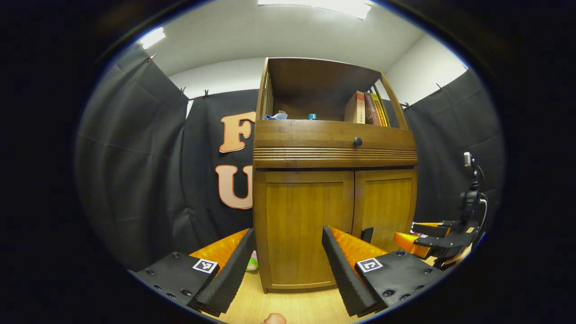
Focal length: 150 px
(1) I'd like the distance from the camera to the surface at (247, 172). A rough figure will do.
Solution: 89 centimetres
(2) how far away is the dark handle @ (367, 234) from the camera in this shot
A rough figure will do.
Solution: 35 centimetres
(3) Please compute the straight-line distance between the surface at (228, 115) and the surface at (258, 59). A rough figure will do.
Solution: 119 centimetres
